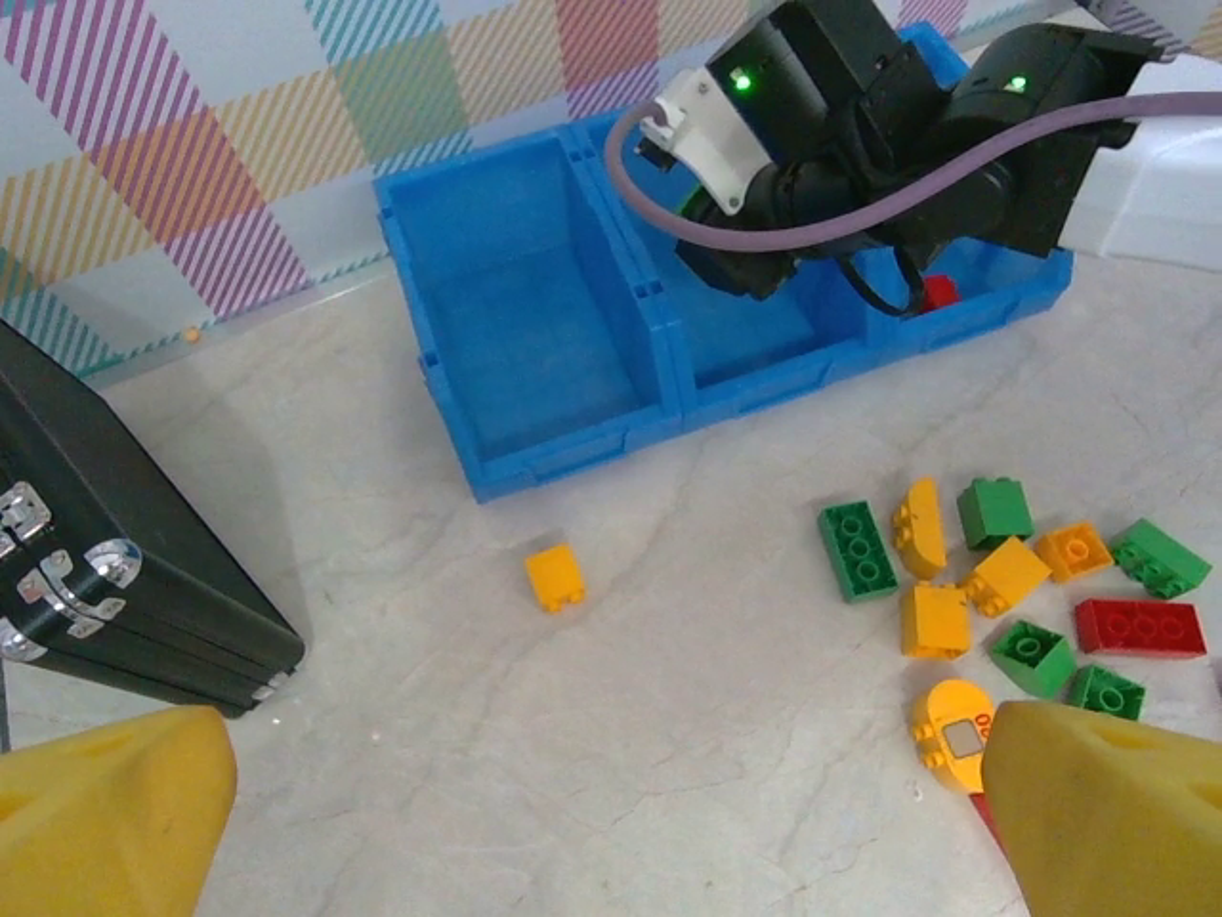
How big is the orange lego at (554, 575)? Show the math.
Physical span: about 3.7 cm
Edges: (545, 550), (565, 602)
Span in pixels = sqrt((565 - 545)^2 + (602 - 550)^2) = 56 px
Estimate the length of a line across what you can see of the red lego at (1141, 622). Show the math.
Physical span: about 3.6 cm
Edges: (1140, 655), (1142, 600)
Span in pixels = sqrt((1142 - 1140)^2 + (655 - 600)^2) = 55 px
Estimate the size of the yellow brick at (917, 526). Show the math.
Physical span: about 6.1 cm
Edges: (911, 488), (925, 578)
Span in pixels = sqrt((925 - 911)^2 + (578 - 488)^2) = 91 px
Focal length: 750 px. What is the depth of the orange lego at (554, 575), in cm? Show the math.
Depth = focal length * physical span / span in pixels = 750 * 3.7 / 56 = 49.6 cm
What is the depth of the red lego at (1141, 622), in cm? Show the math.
Depth = focal length * physical span / span in pixels = 750 * 3.6 / 55 = 49.1 cm
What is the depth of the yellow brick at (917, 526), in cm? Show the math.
Depth = focal length * physical span / span in pixels = 750 * 6.1 / 91 = 50.3 cm
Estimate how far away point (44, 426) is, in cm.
36.0
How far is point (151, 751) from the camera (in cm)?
7.8
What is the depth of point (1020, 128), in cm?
27.0
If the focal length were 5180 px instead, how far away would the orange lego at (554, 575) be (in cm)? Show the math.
Depth = focal length * physical span / span in pixels = 5180 * 3.7 / 56 = 342.2 cm
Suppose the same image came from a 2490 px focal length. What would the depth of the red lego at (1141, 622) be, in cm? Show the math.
Depth = focal length * physical span / span in pixels = 2490 * 3.6 / 55 = 163.0 cm
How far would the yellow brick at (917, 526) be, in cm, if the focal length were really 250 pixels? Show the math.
Depth = focal length * physical span / span in pixels = 250 * 6.1 / 91 = 16.8 cm
